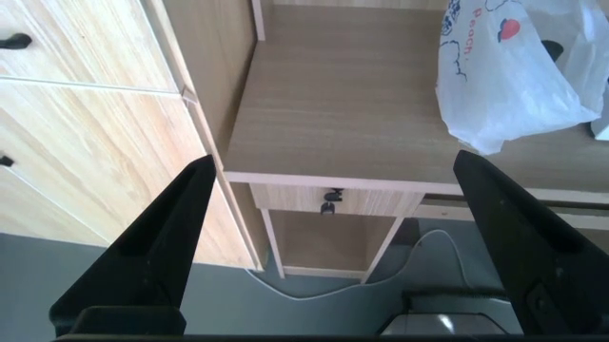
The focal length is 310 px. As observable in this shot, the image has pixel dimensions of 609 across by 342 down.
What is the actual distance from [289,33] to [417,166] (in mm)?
393

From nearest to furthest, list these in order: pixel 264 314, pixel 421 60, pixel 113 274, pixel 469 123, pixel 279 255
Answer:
pixel 113 274
pixel 469 123
pixel 421 60
pixel 279 255
pixel 264 314

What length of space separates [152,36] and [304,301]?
91.1 centimetres

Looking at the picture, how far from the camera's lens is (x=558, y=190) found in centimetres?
44.9

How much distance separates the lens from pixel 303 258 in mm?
988

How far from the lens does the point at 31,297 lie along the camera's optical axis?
108.3 cm

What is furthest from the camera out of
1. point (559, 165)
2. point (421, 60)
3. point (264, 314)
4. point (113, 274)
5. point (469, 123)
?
point (264, 314)

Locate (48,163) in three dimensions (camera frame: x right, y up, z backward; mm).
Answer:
(-478, 29, -598)

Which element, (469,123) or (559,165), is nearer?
(469,123)

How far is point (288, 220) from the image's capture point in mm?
1048

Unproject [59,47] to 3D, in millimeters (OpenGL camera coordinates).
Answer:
(-277, 152, -362)

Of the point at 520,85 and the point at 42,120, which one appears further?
the point at 42,120

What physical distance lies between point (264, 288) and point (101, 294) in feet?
3.444

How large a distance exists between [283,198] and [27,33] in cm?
38.7

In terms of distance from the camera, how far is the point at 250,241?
84.0cm

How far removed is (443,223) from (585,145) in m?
0.726

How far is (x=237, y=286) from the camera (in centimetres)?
106.9

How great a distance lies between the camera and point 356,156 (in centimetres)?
48.1

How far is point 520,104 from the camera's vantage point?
0.382m

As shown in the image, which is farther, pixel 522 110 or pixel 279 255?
pixel 279 255

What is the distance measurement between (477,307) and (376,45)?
0.887 m

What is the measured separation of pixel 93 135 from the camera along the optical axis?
1.628 ft

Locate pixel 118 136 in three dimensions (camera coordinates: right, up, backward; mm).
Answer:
(-283, 66, -490)
